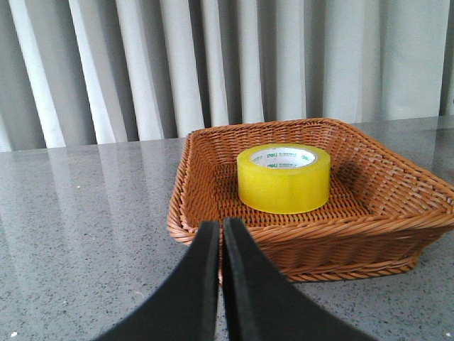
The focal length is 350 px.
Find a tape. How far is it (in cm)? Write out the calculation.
Pixel: (282, 177)
Endpoints: (238, 178), (329, 178)
Apparent size = 329 - 238 = 91 px
Real size ≈ 10.7 cm
Distance from the camera = focal length * real size / apparent size = 350 * 10.7 / 91 = 41.2 cm
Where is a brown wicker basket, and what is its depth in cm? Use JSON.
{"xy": [388, 209], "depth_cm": 36.4}
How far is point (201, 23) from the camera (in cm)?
74.4
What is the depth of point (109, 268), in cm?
34.2
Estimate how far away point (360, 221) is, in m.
0.27
